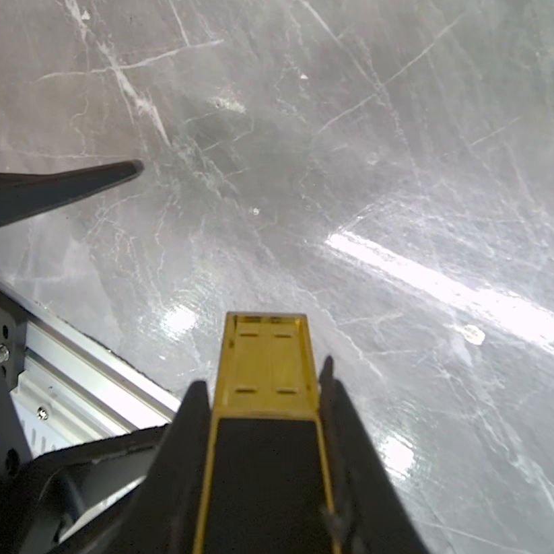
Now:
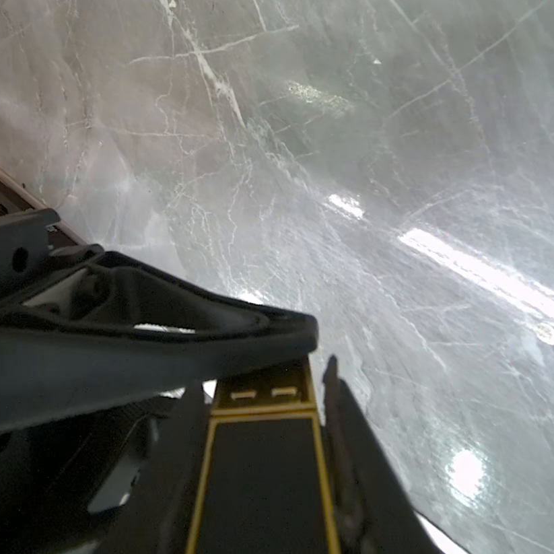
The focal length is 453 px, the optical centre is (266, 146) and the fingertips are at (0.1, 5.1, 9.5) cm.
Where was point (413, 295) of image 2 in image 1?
[348, 308]
